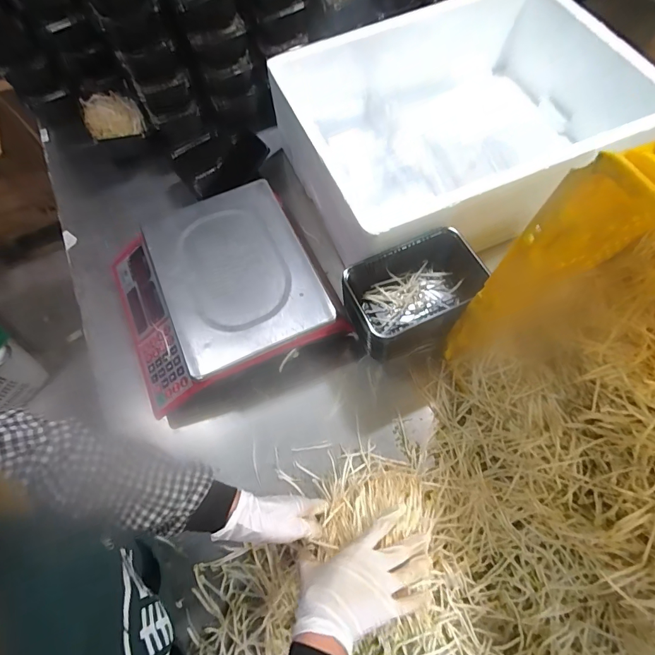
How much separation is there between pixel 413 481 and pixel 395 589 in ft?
0.455

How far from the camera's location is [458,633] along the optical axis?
0.495m

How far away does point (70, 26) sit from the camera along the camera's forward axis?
78.6 centimetres

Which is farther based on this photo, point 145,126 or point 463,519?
point 145,126

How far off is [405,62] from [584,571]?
2.917 ft

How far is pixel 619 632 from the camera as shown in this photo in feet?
1.518

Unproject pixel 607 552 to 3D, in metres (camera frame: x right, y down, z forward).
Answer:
(0.318, 0.255, 0.448)

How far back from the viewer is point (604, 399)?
0.460 meters

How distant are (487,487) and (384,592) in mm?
202

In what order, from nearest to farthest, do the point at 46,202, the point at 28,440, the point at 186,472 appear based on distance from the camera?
the point at 28,440
the point at 186,472
the point at 46,202

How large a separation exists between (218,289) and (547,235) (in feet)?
1.405

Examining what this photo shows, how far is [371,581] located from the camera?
43.7 cm

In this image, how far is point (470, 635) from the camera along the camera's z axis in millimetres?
494

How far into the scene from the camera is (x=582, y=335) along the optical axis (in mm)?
493

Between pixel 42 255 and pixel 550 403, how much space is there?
209.9 centimetres

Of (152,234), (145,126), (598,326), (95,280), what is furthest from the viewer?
(145,126)

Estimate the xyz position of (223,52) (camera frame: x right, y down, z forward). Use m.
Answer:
(-0.198, -0.521, 0.749)

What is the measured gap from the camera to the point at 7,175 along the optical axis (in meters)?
1.523

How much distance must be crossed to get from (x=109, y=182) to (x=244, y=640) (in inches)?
34.74

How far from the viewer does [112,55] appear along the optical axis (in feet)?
2.779

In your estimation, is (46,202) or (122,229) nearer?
(122,229)

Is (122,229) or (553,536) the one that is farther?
(122,229)

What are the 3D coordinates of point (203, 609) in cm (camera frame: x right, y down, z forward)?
(-16.3, 37.0, 51.4)
